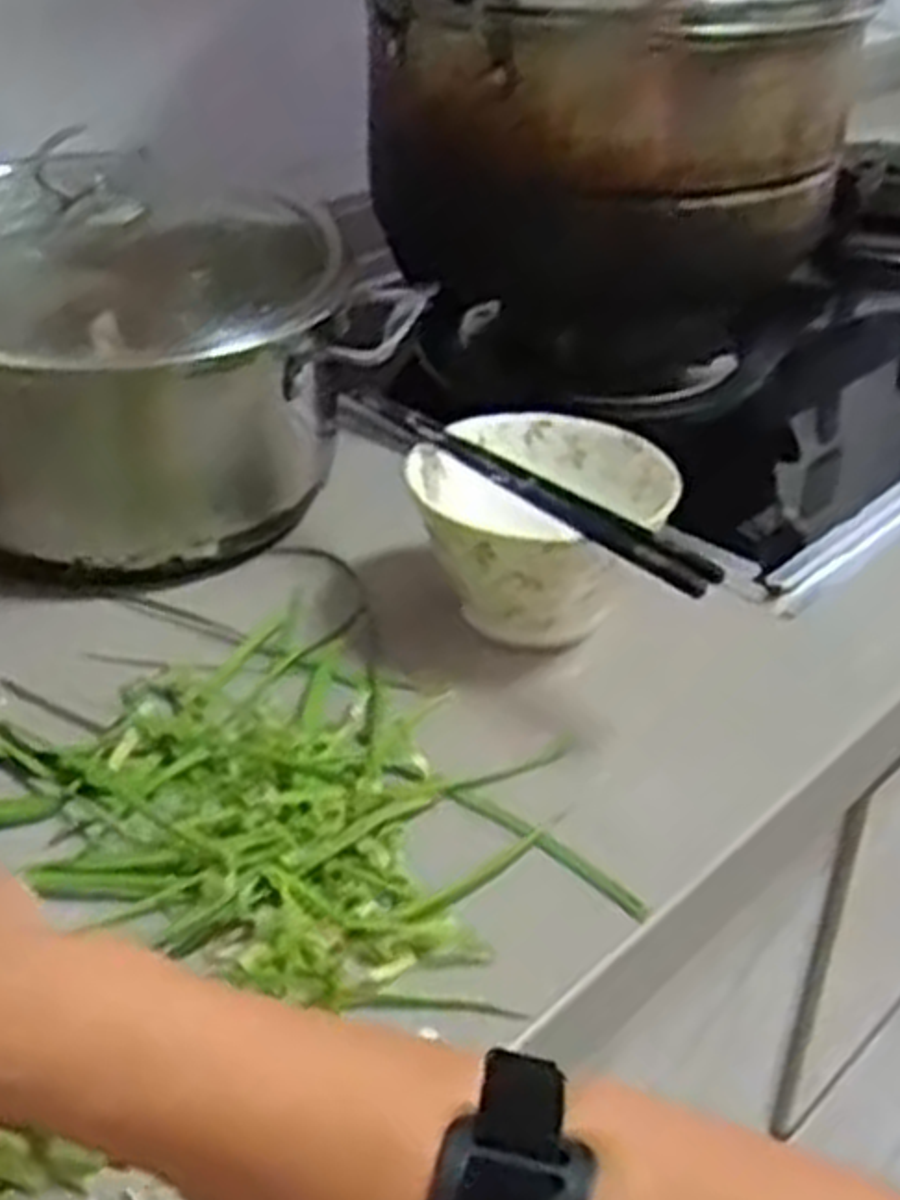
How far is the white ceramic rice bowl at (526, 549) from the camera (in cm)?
70.1
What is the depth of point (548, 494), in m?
0.660
